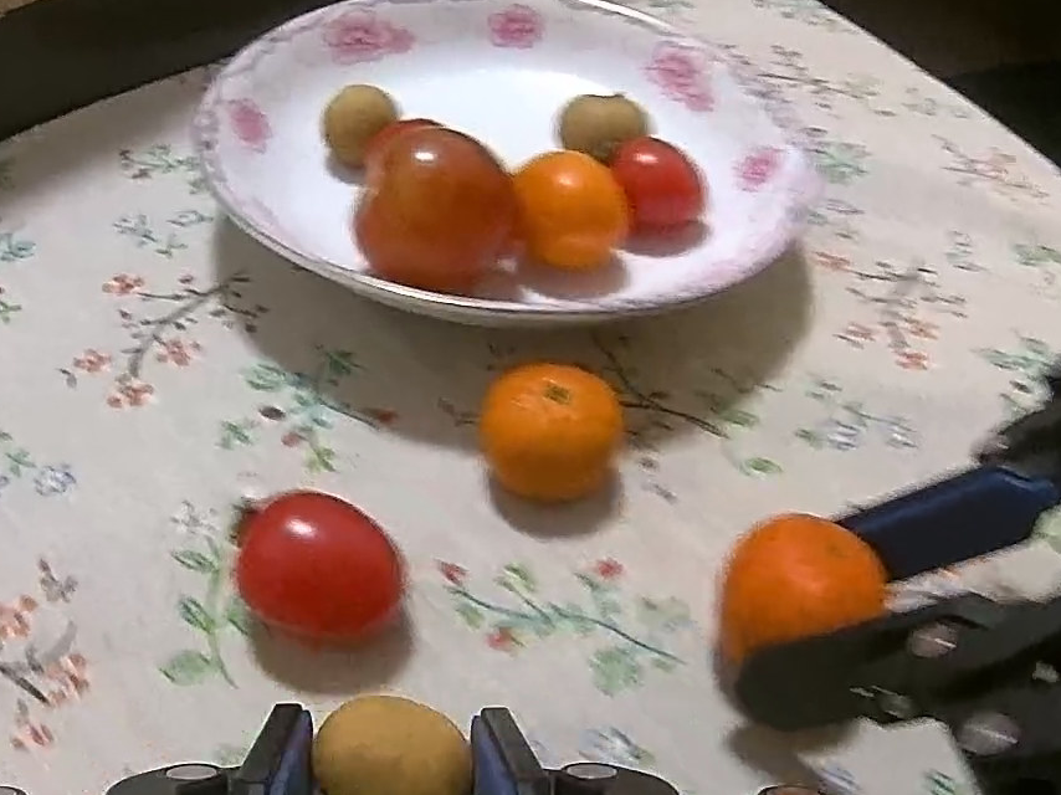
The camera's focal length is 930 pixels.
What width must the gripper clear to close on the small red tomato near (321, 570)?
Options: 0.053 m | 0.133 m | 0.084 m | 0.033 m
0.033 m
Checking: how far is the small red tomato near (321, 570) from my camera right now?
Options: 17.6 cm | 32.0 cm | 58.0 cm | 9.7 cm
17.6 cm
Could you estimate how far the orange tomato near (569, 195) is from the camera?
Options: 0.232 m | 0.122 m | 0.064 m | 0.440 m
0.232 m
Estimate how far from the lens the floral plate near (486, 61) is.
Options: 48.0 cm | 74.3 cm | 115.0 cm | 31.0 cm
31.0 cm
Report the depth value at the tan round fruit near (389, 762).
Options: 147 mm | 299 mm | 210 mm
147 mm
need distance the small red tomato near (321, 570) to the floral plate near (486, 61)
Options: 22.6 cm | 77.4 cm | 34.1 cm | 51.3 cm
22.6 cm
